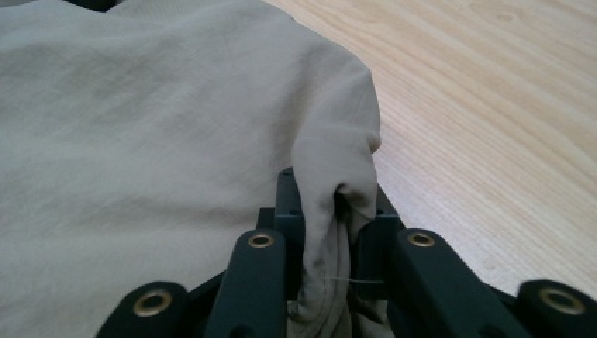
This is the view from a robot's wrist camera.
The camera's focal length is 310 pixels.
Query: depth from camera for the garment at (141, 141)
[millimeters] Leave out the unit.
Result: 138
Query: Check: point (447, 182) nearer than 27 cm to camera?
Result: yep
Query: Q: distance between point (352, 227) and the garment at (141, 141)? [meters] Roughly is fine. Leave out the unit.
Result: 0.11
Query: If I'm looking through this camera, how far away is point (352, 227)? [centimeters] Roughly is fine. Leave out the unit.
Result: 8
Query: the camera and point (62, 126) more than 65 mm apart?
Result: yep
